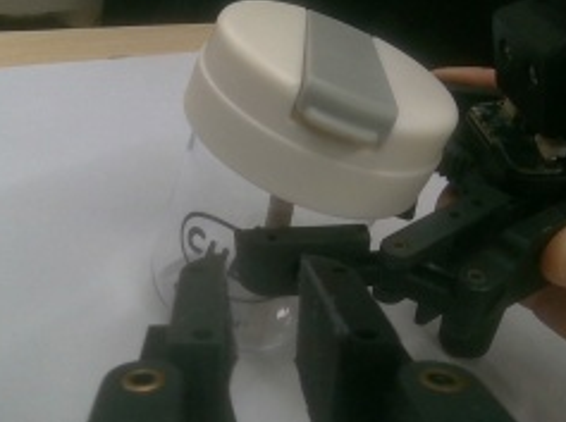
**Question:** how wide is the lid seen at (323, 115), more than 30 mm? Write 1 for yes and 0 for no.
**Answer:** 1

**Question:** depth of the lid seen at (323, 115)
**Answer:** about 12.8 cm

